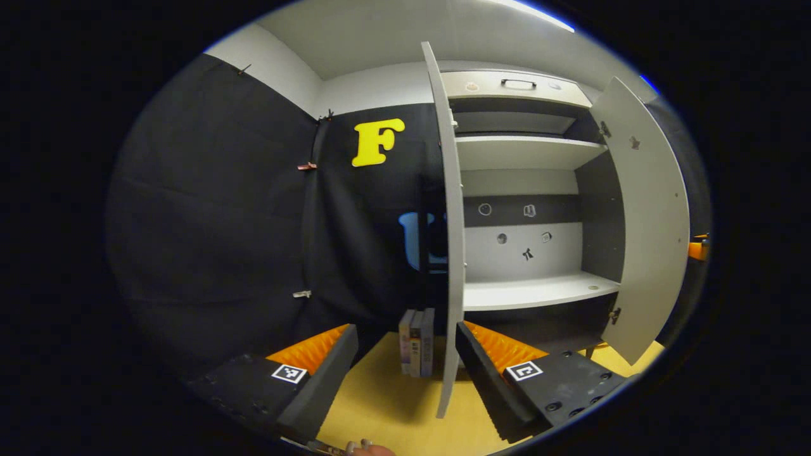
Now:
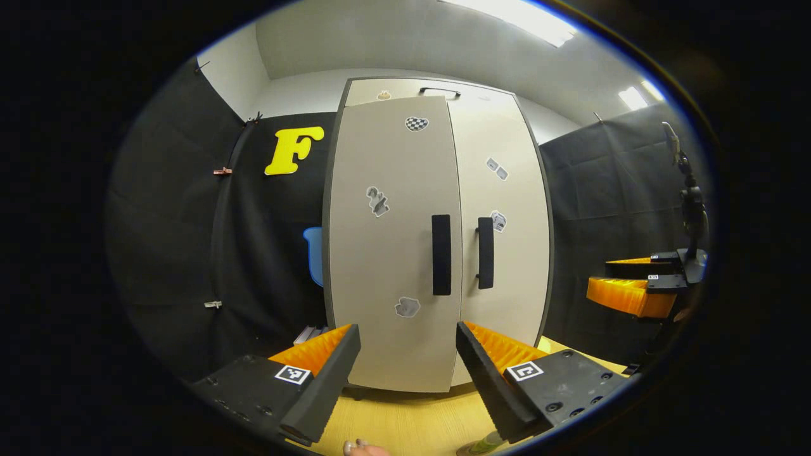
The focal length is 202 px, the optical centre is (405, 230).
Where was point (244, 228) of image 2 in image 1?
[337, 219]
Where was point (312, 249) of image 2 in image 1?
[409, 235]
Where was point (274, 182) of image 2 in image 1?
[362, 173]
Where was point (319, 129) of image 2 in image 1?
[399, 121]
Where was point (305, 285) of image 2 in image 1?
[405, 271]
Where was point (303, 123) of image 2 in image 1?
[379, 116]
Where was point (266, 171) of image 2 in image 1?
[353, 163]
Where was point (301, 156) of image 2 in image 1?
[387, 147]
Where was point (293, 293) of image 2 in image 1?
[390, 280]
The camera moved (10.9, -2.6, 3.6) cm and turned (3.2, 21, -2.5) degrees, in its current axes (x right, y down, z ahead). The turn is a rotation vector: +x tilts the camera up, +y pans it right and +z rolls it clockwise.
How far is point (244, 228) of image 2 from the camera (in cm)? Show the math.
Match in image 1: (337, 219)
Lens distortion: too large to triangulate
Estimated depth ~ 77.4 cm
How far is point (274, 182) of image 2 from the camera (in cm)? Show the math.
Match in image 1: (362, 173)
Lens distortion: too large to triangulate
Estimated depth ~ 86.0 cm
